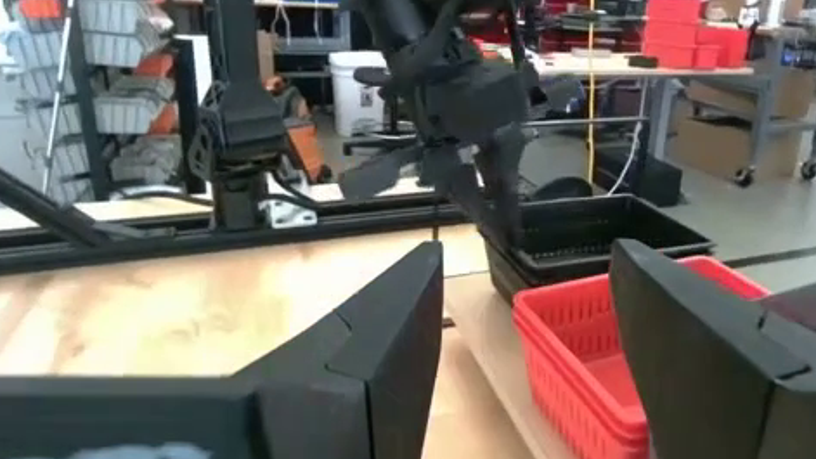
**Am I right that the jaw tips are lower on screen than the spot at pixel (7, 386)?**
no

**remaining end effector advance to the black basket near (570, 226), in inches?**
about 14.6 in

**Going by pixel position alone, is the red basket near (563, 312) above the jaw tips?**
no

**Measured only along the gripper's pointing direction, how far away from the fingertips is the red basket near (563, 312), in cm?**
about 20.8 cm

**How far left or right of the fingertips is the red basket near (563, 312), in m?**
right: 0.049 m

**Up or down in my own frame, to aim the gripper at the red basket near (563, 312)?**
down

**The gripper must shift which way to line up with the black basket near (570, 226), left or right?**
right

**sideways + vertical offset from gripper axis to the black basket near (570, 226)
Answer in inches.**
right: 3.2 in, down: 7.1 in

